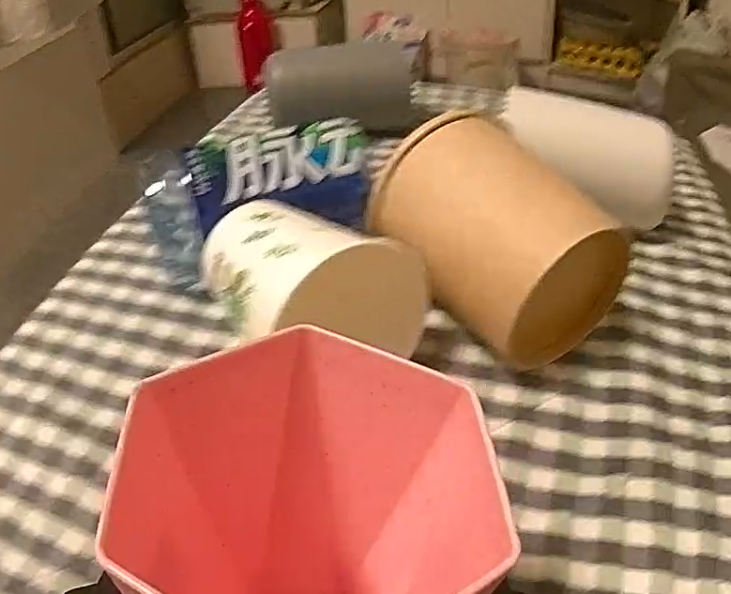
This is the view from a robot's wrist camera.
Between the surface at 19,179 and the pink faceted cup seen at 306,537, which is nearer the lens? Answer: the pink faceted cup seen at 306,537
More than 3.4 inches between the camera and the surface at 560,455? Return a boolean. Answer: true
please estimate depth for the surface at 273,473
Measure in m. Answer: 0.129 meters
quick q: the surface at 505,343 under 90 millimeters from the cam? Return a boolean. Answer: false
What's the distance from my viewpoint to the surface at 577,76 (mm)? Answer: 1878 millimeters
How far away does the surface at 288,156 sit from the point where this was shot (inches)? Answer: 10.6 inches
